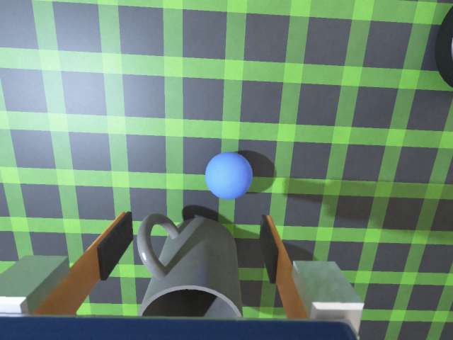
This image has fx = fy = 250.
The alignment correction needed for the ball in the gripper's frame is 1.8 centimetres right and 0.3 centimetres up.
Relative to where the jaws point in the wrist view, the mug is 5.6 centimetres down.
The separation between the fingertips and the surface at (354, 14) measures 21.9 centimetres.
The surface at (70, 123) sits 18.1 centimetres from the gripper's fingertips.
Right now, the surface at (56, 129) is 19.0 centimetres from the gripper tips.
Along the gripper's pointing direction, the ball lies ahead of the fingertips by 8.1 centimetres.
By my estimate, the mug is 18.7 centimetres from the camera.
